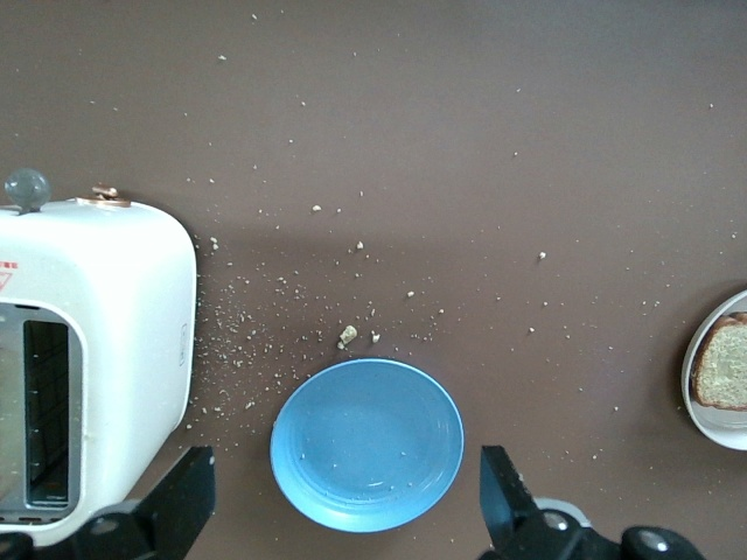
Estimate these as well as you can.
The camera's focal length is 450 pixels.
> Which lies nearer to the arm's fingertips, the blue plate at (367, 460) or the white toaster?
The white toaster.
